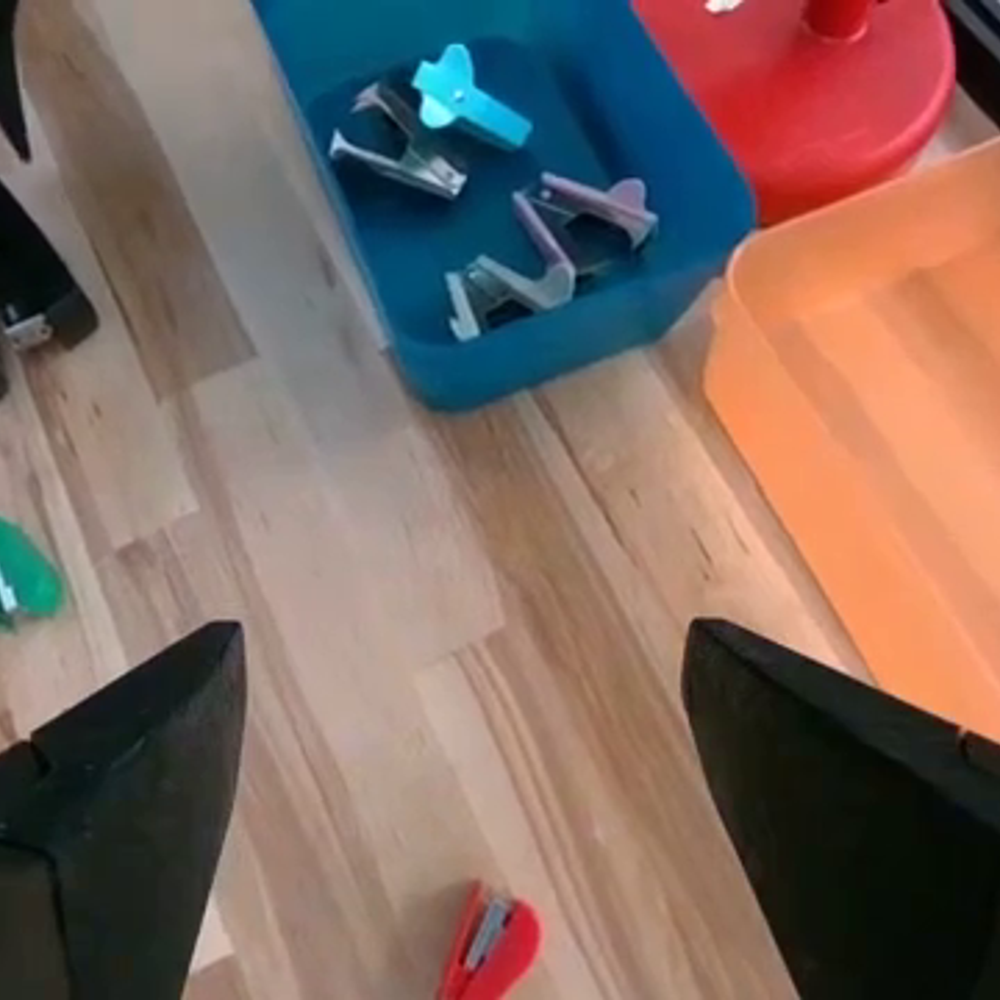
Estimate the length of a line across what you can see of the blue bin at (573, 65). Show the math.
Actual span ~ 13.7 cm
Edge pixels: (340, 217), (674, 80)
Span in the image = sqrt((674 - 340)**2 + (217 - 80)**2) = 361 px
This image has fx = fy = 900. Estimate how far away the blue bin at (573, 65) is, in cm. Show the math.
Depth = focal length * actual span / span in the image = 900 * 13.7 / 361 = 34.2 cm
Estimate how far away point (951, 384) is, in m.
0.33
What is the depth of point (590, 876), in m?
0.29
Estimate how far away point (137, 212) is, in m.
0.38
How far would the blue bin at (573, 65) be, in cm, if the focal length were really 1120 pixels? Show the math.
Depth = focal length * actual span / span in the image = 1120 * 13.7 / 361 = 42.5 cm
